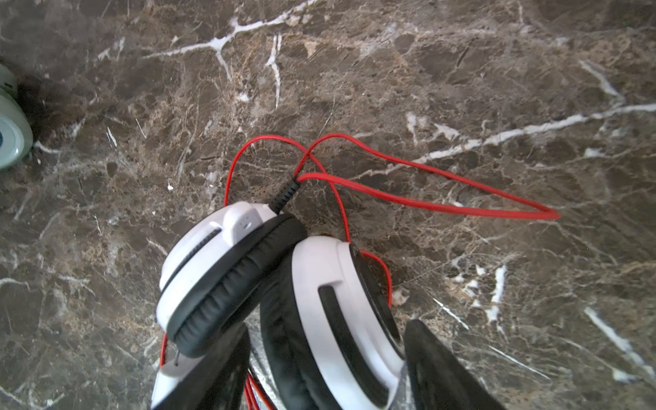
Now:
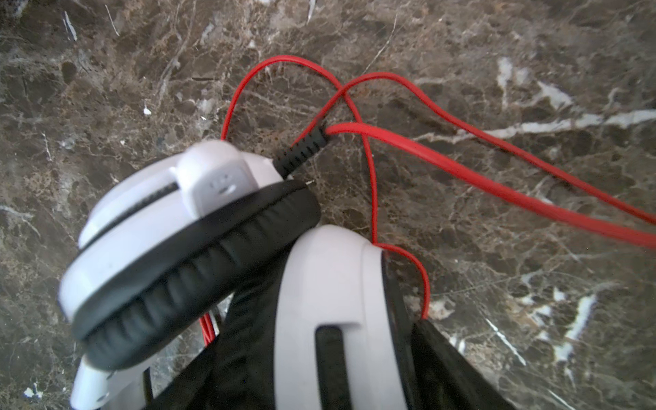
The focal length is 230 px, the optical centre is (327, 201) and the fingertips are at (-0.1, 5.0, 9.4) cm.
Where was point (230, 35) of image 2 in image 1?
[224, 126]
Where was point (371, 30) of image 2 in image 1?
[319, 107]
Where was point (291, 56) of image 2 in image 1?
[268, 134]
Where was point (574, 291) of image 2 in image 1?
[490, 265]
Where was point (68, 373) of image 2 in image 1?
[122, 406]
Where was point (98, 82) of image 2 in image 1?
[133, 172]
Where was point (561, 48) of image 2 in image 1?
[444, 100]
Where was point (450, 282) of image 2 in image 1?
[402, 274]
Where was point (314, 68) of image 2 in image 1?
[284, 139]
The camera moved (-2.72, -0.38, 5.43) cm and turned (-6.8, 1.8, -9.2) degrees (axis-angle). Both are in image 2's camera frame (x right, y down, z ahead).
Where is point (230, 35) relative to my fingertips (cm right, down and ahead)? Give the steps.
Match in image 1: (224, 126)
Lens distortion: small, but non-square pixels can throw off triangulation
Depth ≈ 16.4 cm
Right of the camera ≈ -7.0 cm
Down from the camera ≈ -11.1 cm
Offset = (right, down, depth) - fingertips = (-7.0, -11.1, 16.4) - (-0.1, 5.0, 9.4) = (-6.9, -16.1, 7.0) cm
If I closed now, would that point be between the fingertips? no
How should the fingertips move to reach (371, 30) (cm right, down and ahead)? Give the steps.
Match in image 1: (319, 107)
Lens distortion: small
Without the rotation = (319, 107) rotated by (6.8, -1.8, 9.2) degrees = (329, 73)
Shift in y = 73 - 30 = 43 px
Pixels from centre = 73 - 201 = -128 px
Depth = (focal length · move down - pixels from centre · move ahead) / shift = (230 · (-0.38) - (-128) · 5.43) / 43 = (-87.4 - (-695.04)) / 43 = 607.64 / 43 = 14.1 cm
Right of the camera ≈ 2.7 cm
Down from the camera ≈ -9.9 cm
Offset = (right, down, depth) - fingertips = (2.7, -9.9, 14.1) - (-0.1, 5.0, 9.4) = (2.8, -14.9, 4.7) cm
If I closed now, would that point be between the fingertips? no
